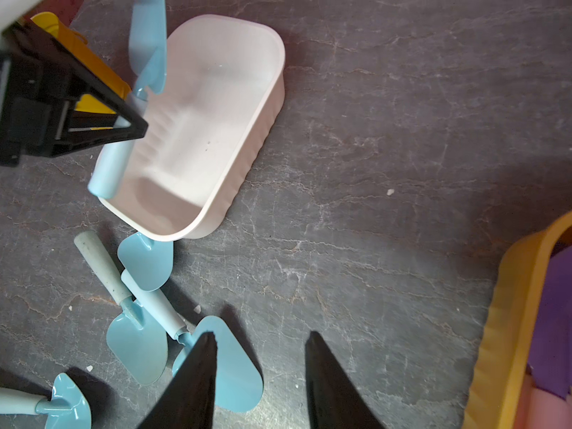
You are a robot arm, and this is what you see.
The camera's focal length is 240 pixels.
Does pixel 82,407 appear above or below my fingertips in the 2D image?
below
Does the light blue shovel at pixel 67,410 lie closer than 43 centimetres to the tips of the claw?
yes
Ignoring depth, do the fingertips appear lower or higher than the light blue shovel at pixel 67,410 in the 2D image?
higher
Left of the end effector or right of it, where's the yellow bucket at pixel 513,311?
right
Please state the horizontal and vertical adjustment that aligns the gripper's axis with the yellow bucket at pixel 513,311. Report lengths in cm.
right 17.1 centimetres; down 4.2 centimetres
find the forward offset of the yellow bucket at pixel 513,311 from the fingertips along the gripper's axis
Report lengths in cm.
5.5 centimetres
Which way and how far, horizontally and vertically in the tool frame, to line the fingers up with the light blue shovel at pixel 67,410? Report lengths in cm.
left 22.7 centimetres; down 23.9 centimetres
